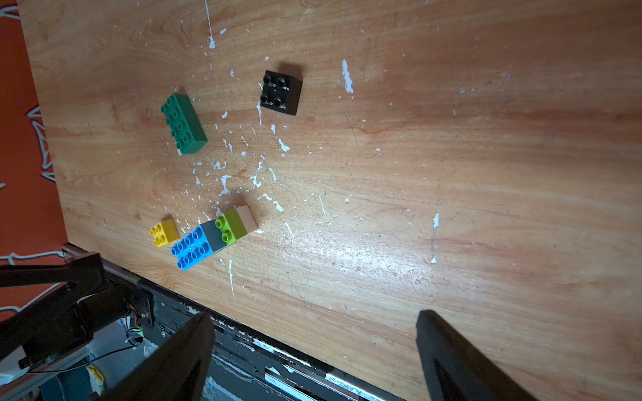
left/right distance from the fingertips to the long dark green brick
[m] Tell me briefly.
About 0.164 m left, I think.

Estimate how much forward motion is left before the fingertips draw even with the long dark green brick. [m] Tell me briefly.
Roughly 0.223 m ahead of the tips.

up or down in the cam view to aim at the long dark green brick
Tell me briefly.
Up.

